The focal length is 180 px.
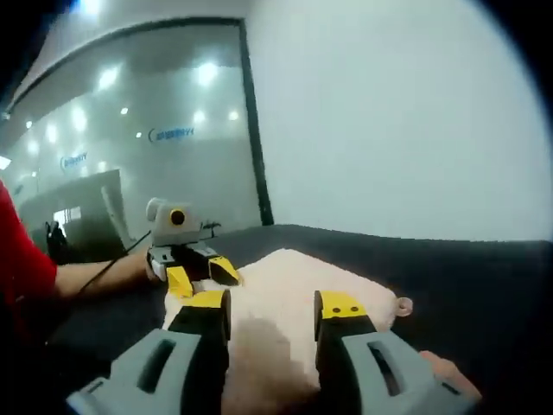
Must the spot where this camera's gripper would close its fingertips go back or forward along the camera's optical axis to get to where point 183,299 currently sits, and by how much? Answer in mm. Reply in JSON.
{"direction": "forward", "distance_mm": 33}

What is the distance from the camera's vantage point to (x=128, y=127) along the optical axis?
2.158 ft

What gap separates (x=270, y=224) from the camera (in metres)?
0.96

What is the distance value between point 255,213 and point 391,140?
2.509 feet

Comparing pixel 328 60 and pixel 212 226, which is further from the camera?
pixel 212 226

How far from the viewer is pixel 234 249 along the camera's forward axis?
1.669 ft

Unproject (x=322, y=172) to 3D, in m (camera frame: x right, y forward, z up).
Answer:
(0.148, 0.563, 0.111)

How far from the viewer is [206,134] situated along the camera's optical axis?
33.38 inches

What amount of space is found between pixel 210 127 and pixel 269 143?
13.07 inches

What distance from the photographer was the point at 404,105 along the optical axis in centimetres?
26.9

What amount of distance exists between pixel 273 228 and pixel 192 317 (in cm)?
69.1

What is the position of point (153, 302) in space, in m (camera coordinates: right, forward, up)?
(-0.201, 0.220, -0.155)

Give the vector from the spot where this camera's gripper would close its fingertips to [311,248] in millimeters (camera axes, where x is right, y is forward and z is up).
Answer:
(70, 281, -40)

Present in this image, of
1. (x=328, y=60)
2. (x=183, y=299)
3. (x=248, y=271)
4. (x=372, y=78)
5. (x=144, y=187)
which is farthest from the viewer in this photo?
(x=144, y=187)

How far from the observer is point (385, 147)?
0.35 metres

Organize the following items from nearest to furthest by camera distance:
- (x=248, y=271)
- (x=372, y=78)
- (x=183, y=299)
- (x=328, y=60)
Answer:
(x=183, y=299) → (x=248, y=271) → (x=372, y=78) → (x=328, y=60)

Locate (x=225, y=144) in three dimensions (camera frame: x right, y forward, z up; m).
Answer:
(-0.268, 0.893, 0.327)

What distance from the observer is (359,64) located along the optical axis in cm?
32.4

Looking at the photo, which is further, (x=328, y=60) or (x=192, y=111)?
(x=192, y=111)

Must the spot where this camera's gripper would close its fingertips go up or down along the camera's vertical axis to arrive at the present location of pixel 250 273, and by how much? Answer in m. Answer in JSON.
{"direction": "down", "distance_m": 0.027}

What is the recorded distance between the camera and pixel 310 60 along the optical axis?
0.46 meters

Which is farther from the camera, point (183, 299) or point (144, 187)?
point (144, 187)

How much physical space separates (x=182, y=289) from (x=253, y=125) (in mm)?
923

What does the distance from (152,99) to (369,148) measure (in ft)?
3.45

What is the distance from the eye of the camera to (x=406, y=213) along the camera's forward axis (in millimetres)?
331

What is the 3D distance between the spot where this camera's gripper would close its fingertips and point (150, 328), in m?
0.20

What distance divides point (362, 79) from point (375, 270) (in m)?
0.43
